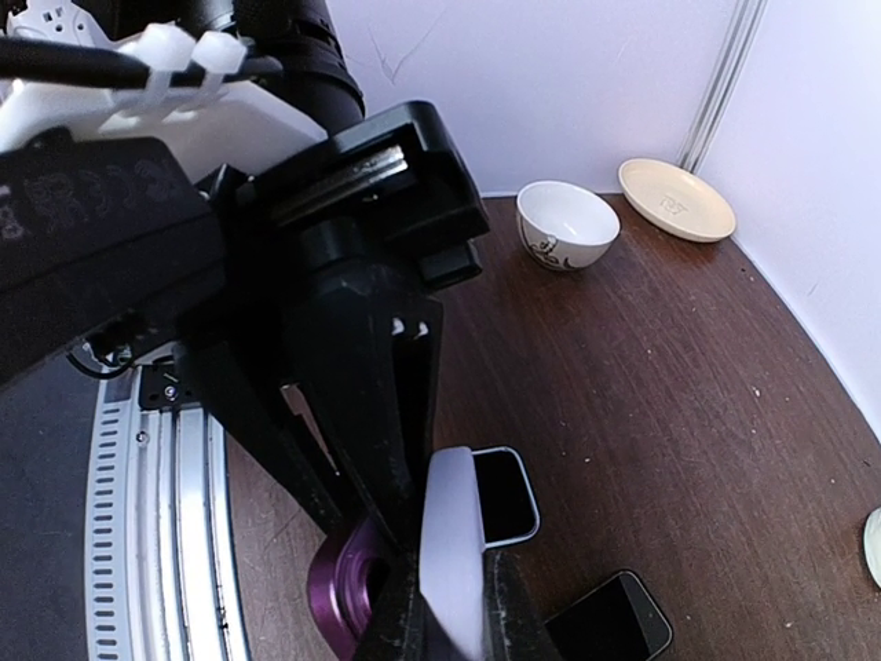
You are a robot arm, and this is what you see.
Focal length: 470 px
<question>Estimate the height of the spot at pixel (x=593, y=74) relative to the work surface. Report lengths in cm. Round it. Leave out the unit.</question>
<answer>16</answer>
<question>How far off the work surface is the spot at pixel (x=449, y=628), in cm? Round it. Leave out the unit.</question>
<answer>25</answer>
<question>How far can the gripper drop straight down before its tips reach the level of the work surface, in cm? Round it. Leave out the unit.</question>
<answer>23</answer>
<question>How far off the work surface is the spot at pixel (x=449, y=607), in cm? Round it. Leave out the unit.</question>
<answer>25</answer>
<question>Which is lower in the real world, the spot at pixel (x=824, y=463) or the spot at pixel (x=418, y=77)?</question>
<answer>spot at pixel (x=824, y=463)</answer>
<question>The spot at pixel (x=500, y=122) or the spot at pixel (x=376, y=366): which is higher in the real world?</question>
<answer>spot at pixel (x=376, y=366)</answer>
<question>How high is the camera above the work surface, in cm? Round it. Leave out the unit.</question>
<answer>34</answer>
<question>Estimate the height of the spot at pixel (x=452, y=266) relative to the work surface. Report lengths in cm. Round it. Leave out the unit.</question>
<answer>25</answer>
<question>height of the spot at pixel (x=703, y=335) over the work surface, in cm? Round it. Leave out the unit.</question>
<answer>0</answer>
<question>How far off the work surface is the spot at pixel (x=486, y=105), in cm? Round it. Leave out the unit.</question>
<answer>10</answer>
